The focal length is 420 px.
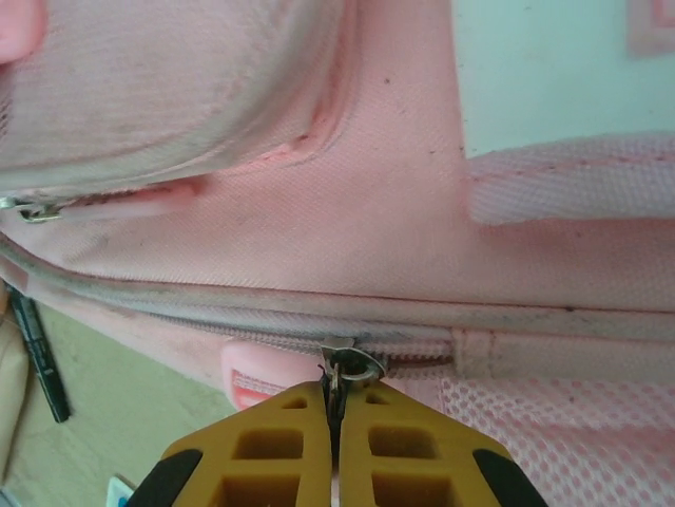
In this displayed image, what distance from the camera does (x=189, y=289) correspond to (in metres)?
0.107

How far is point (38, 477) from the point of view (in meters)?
0.314

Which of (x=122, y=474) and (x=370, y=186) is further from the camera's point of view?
(x=122, y=474)

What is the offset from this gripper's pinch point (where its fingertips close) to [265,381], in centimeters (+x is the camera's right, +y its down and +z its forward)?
(-1.9, -0.1, 1.2)

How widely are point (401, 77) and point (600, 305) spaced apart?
0.184 feet

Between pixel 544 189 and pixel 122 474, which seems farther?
pixel 122 474

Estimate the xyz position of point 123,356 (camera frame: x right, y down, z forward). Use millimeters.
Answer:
(-122, 61, 238)

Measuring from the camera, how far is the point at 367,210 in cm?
8.8

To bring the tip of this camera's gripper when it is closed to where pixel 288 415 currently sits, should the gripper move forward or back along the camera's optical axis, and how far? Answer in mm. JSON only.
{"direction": "back", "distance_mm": 20}

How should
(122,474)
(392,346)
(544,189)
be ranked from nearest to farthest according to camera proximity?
(544,189) < (392,346) < (122,474)

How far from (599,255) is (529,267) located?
0.012m

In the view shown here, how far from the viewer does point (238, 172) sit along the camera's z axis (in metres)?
0.099

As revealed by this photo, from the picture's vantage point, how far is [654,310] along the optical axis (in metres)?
0.071

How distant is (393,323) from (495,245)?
0.086 ft

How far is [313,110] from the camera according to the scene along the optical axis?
0.081m

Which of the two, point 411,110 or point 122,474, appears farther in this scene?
point 122,474

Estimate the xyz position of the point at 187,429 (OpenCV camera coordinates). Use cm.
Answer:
(-8.1, 9.7, 22.6)

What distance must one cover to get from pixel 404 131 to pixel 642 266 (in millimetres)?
49

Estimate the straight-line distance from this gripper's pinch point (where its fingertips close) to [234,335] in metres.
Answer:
0.032

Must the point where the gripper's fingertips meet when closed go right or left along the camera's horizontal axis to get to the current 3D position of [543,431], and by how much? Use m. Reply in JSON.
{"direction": "right", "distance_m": 0.041}

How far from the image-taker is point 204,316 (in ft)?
0.352

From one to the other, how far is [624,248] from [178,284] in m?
0.100

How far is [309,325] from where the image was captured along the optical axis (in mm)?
97

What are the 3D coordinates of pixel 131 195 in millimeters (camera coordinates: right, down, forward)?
(-52, -14, 105)

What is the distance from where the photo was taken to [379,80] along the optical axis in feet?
0.267

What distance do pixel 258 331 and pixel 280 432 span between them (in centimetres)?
3.5

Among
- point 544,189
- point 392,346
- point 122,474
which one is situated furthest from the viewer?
point 122,474
